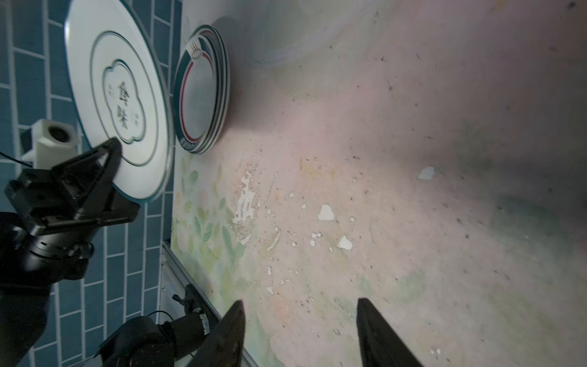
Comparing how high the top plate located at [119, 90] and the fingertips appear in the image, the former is higher.
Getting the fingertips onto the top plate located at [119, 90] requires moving 17.8 cm to the left, 7.9 cm up and 16.1 cm forward.
